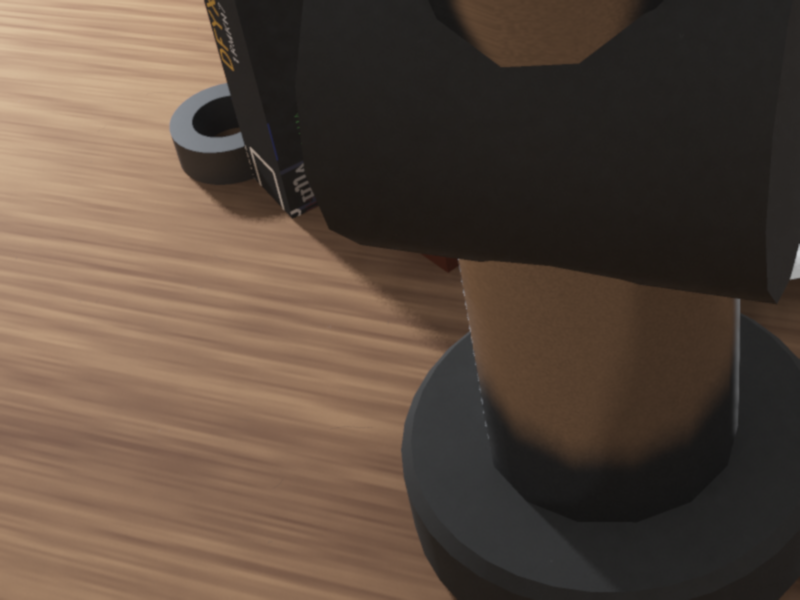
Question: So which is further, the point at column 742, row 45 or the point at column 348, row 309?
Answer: point at column 348, row 309

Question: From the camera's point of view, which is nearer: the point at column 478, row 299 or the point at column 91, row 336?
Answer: point at column 478, row 299

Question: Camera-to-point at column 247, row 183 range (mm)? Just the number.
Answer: 672

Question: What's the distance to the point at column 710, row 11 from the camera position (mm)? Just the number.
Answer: 329

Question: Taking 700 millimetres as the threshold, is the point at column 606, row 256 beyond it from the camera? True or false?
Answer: False

